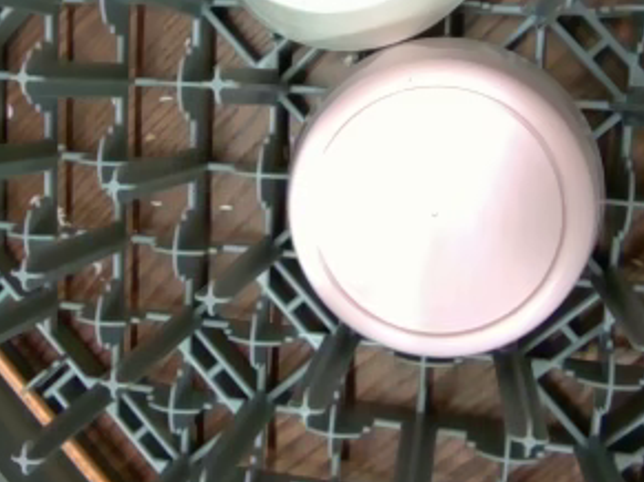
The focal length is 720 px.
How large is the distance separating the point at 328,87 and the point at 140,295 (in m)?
0.140

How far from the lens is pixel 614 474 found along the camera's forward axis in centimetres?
29.4

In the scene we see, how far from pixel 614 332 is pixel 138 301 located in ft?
0.723

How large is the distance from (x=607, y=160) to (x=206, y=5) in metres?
0.186

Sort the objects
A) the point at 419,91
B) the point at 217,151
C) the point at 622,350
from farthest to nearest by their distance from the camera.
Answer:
1. the point at 217,151
2. the point at 622,350
3. the point at 419,91

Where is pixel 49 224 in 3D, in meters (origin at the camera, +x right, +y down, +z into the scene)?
(-0.136, -0.009, 0.355)

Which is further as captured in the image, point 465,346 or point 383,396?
point 383,396

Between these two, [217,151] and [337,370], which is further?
[217,151]

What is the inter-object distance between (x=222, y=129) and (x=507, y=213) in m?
0.157

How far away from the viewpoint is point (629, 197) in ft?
0.979

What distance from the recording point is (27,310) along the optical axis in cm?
33.5

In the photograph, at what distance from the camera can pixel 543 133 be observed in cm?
22.3

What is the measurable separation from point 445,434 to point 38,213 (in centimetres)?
22.2

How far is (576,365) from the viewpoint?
0.314 metres

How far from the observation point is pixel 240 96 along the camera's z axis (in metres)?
0.275

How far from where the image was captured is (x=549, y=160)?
0.224 m

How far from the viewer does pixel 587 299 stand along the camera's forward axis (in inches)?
12.08

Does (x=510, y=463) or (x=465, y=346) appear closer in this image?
(x=465, y=346)

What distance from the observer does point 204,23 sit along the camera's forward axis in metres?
0.317

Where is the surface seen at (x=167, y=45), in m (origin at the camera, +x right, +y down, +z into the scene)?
(-0.074, -0.093, 0.332)

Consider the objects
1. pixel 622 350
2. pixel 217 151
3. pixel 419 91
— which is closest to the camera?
pixel 419 91

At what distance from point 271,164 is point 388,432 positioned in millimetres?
136

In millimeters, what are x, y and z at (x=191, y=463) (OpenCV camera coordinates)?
(-64, 108, 358)
